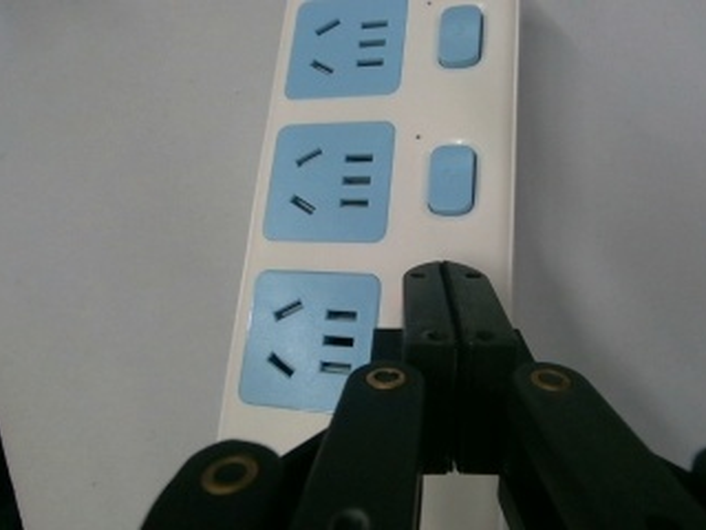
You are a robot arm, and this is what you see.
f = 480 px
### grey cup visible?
No

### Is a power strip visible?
Yes

